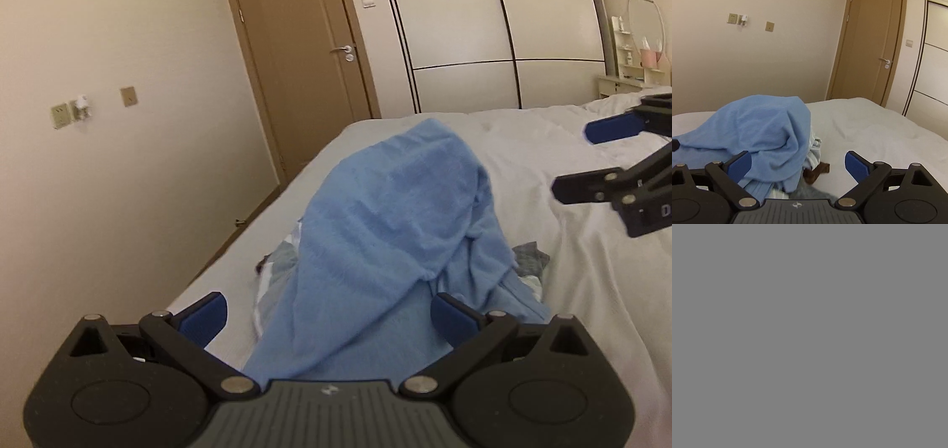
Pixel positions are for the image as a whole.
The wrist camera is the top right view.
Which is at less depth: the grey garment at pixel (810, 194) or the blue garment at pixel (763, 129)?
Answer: The closer one is the blue garment.
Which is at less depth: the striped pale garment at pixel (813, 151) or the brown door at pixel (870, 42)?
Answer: The closer one is the striped pale garment.
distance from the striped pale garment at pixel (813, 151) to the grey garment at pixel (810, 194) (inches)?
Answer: Around 4.2 inches, point to point.
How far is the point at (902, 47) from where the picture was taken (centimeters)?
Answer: 189.0 centimeters from the camera.
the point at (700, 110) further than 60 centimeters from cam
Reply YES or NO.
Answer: YES
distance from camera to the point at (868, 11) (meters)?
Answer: About 2.067 meters from the camera.
